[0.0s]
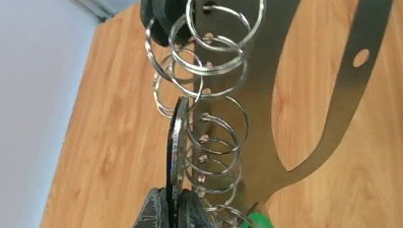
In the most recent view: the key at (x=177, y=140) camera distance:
134 mm.
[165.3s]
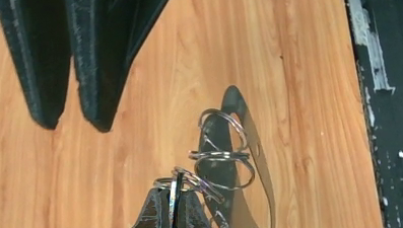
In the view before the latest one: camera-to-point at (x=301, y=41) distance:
524 mm.
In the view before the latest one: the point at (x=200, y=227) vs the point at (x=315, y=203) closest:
The point at (x=200, y=227).
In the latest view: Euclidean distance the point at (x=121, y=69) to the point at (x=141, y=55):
399 mm.
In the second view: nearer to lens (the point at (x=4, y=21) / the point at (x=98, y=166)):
The point at (x=4, y=21).
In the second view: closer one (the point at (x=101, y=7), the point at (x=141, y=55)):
The point at (x=101, y=7).
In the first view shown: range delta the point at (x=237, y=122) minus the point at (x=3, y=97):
-599 mm.
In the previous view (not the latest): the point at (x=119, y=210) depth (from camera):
595 mm.
